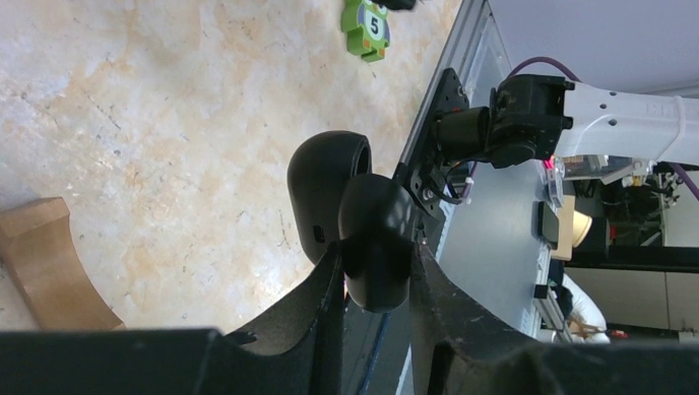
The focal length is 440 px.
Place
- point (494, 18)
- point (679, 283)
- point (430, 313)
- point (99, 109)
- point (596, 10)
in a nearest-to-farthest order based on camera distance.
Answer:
point (430, 313) < point (99, 109) < point (596, 10) < point (494, 18) < point (679, 283)

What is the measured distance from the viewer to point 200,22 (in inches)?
11.41

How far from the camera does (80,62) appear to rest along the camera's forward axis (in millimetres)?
234

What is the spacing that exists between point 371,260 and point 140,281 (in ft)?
0.59

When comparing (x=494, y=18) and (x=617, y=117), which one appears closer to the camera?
(x=617, y=117)

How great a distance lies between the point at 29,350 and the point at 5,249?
0.20 m

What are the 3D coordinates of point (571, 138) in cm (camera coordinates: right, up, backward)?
(22.3, 5.9, -42.4)

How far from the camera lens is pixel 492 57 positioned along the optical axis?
71.1cm

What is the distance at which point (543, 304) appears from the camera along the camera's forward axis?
33.36 inches

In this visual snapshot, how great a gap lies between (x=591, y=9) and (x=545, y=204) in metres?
0.39

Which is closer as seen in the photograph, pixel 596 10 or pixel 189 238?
pixel 189 238

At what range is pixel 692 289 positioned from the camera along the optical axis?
357.5 centimetres

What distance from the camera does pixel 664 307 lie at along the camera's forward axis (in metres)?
3.67

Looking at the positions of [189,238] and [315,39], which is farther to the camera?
[315,39]

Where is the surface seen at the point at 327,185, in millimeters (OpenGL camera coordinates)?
(-6, 4, -136)

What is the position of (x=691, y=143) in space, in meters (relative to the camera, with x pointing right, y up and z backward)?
(0.324, 0.051, -0.390)

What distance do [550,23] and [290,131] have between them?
55.8 centimetres

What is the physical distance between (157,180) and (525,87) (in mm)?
355

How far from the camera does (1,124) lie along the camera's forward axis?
20.8cm

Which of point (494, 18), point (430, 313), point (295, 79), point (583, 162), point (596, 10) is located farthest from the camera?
point (583, 162)

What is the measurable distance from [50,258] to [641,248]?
14.693 ft

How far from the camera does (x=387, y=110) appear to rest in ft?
1.51

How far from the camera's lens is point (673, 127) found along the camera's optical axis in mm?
392
